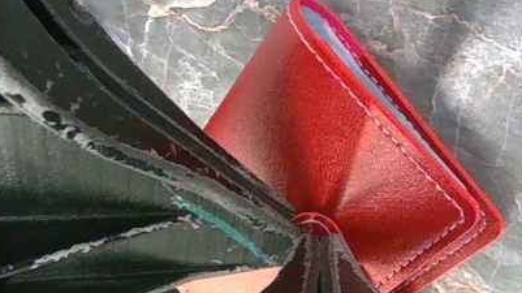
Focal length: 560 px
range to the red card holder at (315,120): 147 millimeters.
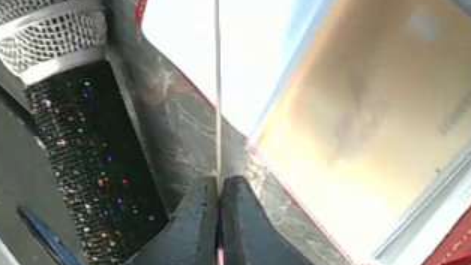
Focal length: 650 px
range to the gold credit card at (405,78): 177 millimeters.
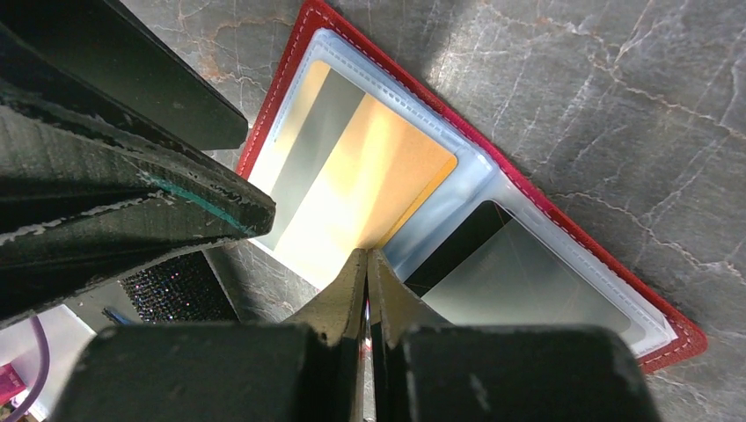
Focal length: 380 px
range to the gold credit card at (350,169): 132 millimeters.
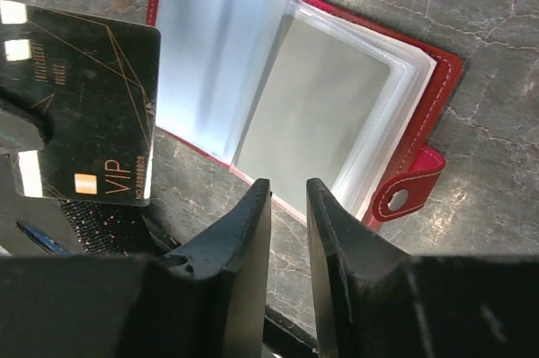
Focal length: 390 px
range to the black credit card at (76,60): 137 millimeters.
